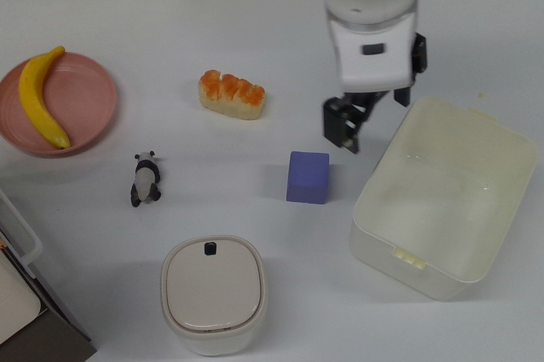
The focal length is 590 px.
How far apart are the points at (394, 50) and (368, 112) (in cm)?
13.8
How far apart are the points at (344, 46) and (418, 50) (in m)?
0.159
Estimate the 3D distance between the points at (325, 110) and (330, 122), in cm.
1.6
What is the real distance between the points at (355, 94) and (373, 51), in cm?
10.5
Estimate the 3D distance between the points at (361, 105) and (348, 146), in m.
0.064
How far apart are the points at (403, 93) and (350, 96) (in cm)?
11.4
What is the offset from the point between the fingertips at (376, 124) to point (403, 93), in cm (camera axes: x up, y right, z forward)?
3.6, 3.0, -1.2
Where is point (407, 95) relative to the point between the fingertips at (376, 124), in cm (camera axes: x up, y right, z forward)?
3.3, 3.4, -1.6
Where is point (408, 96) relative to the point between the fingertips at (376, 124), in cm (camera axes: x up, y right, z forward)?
3.2, 3.6, -1.5
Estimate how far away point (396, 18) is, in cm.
52.6
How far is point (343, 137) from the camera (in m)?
0.668
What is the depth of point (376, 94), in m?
0.643
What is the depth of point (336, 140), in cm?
66.7
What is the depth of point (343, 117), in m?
0.639
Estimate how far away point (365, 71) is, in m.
0.529
